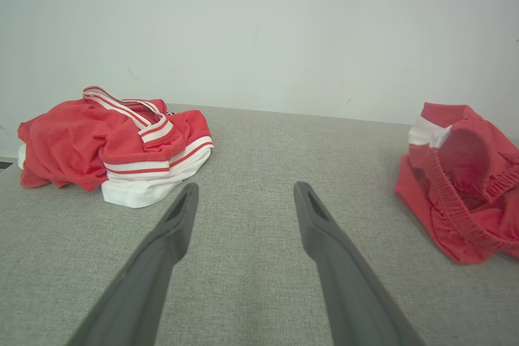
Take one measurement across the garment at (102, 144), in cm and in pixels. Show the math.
True span: about 21.7 cm
Opposite edges: (19, 128), (202, 163)
Span in pixels = sqrt((202 - 19)^2 + (163 - 128)^2) = 186 px
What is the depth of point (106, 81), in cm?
62.8
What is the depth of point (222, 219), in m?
0.223
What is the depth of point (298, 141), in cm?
34.5
